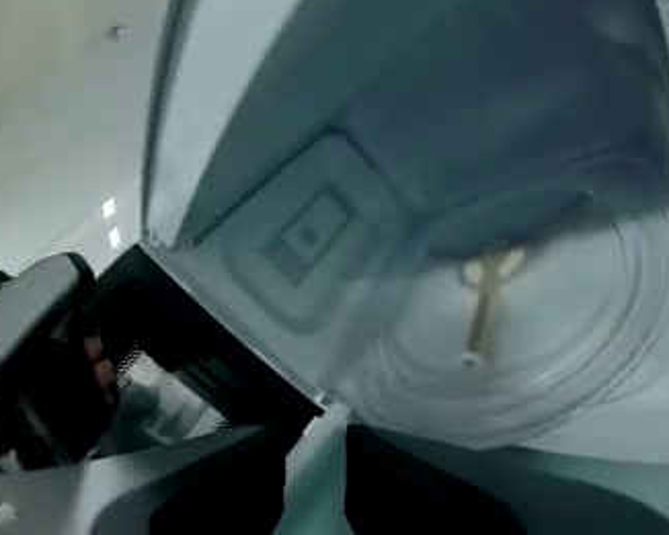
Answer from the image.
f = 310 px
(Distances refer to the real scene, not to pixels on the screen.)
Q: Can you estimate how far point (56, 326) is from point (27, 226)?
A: approx 138.8 inches
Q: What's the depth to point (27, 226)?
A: Its depth is about 86.5 inches.
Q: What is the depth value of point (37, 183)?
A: Roughly 84.5 inches from the viewpoint.
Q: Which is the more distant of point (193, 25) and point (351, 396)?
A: Point (351, 396), it's more distant.
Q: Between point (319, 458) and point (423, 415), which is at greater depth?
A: That would be point (319, 458).
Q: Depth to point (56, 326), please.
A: Depth: 4.7 inches.
